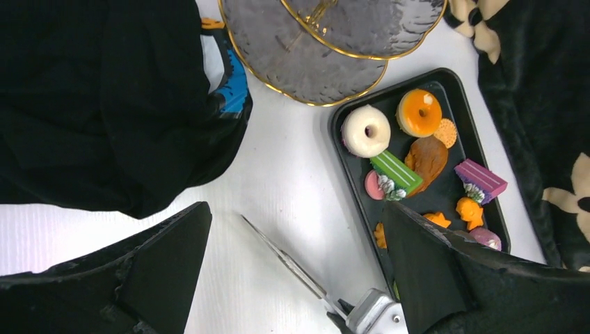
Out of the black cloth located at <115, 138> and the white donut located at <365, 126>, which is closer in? Depth-wise, of the black cloth located at <115, 138> and the white donut located at <365, 126>, the nearer is the black cloth.
